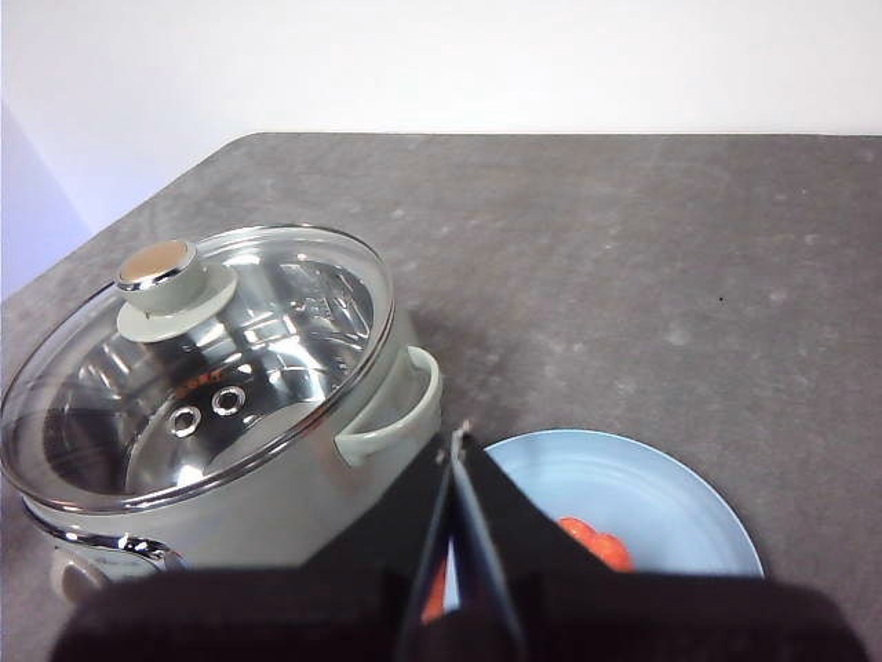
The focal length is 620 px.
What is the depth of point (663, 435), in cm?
41.8
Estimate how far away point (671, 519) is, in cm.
36.4
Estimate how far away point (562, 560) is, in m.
0.081
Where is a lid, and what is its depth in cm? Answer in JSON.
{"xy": [225, 341], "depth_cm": 45.8}
